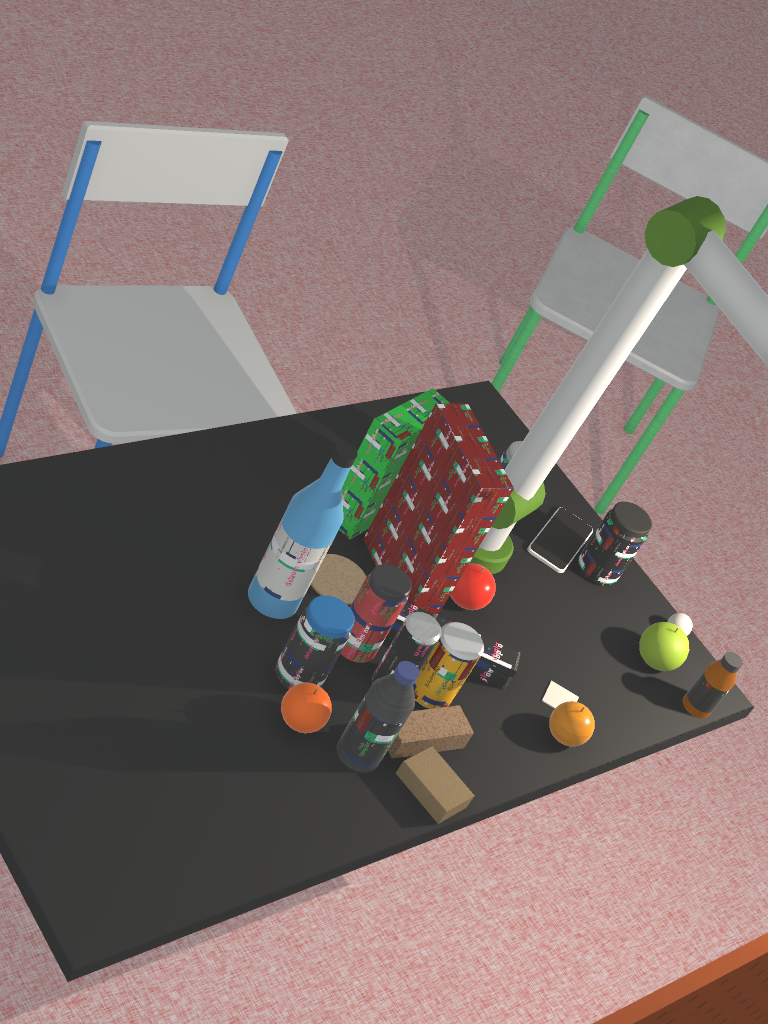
**The can located at (448, 665) or the point at (123, 215), farther from camera? Answer in a sentence.**
I'd go with the point at (123, 215).

**The jar located at (614, 543) or the point at (144, 53), farther from camera? Answer in a sentence.**
I'd go with the point at (144, 53).

**The point at (646, 558) or the phone located at (560, 540), farther from camera? Answer in a sentence.**
I'd go with the point at (646, 558).

**The point at (435, 677) or the point at (575, 524), farther from camera? Answer in a sentence.**
I'd go with the point at (575, 524).

**How far is the point at (483, 778) from me, looking through this camera? I need it in meters. Tell me briefly.**
2.32 m.

